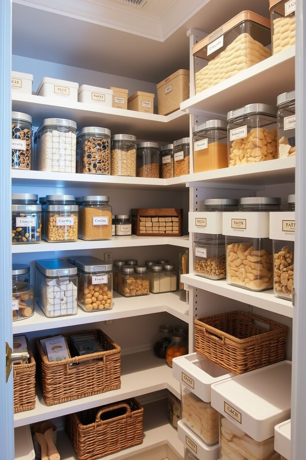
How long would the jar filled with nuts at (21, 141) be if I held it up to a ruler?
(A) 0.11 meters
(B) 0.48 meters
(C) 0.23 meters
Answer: C
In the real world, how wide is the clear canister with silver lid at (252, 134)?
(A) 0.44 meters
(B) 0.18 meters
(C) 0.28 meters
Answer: B
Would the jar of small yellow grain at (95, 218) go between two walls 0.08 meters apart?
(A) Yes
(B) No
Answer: B
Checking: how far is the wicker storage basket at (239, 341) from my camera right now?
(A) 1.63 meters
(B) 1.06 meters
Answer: A
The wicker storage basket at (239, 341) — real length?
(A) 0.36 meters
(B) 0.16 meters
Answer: A
